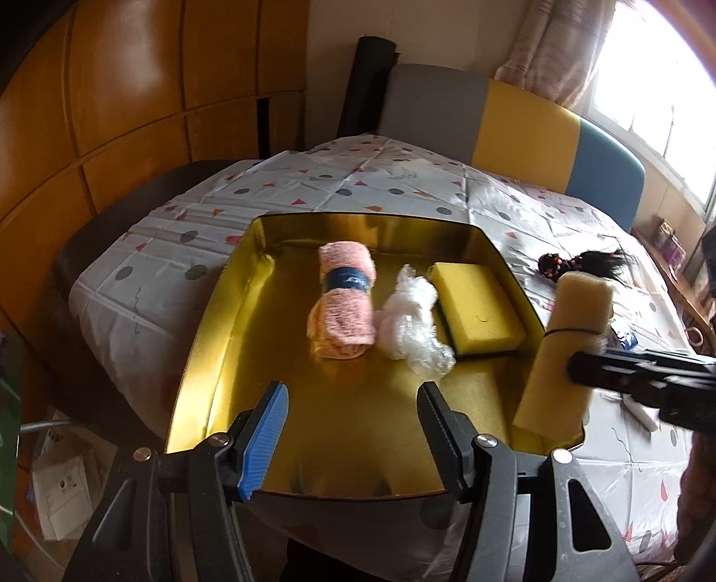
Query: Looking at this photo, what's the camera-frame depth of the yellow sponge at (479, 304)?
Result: 23.6 cm
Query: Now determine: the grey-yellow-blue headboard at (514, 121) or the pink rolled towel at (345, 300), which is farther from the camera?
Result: The grey-yellow-blue headboard
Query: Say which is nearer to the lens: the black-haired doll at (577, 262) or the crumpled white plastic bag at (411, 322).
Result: The crumpled white plastic bag
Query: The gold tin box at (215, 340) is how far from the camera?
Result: 20.2 cm
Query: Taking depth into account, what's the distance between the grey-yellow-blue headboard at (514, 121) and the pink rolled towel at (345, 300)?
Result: 98.6 cm
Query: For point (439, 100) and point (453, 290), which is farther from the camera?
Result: Point (439, 100)
